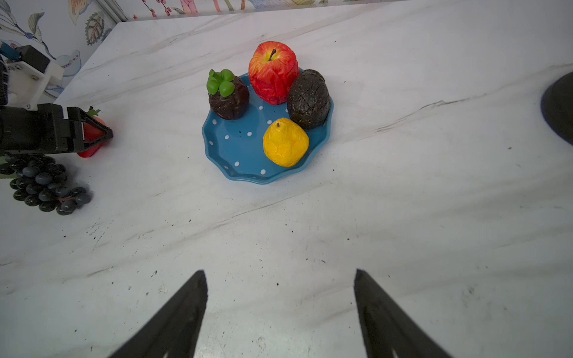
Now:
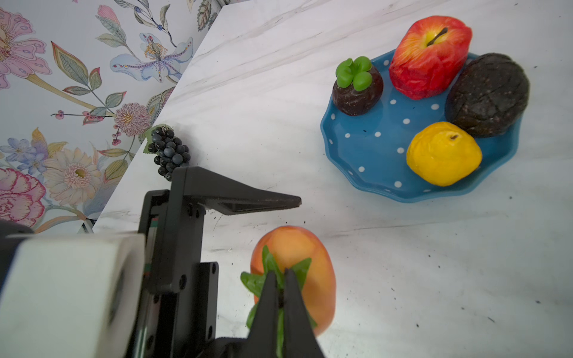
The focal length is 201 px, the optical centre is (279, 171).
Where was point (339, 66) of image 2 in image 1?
[209, 77]
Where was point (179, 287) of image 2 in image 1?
moved
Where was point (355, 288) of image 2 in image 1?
[232, 268]
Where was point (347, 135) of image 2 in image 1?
[227, 137]
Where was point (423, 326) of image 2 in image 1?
[282, 283]
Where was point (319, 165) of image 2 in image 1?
[204, 166]
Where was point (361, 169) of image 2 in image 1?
[236, 164]
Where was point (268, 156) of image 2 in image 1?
[157, 164]
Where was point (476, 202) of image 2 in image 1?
[315, 177]
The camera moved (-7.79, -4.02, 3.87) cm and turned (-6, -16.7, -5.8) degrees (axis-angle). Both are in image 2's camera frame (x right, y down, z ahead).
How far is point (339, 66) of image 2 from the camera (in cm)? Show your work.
Match in image 1: (209, 77)
Lens distortion: small, but non-square pixels can throw off triangulation
Estimated depth ≈ 25.0 cm
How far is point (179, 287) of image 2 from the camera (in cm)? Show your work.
Match in image 1: it moved, so can't triangulate
Estimated depth ≈ 10.5 cm
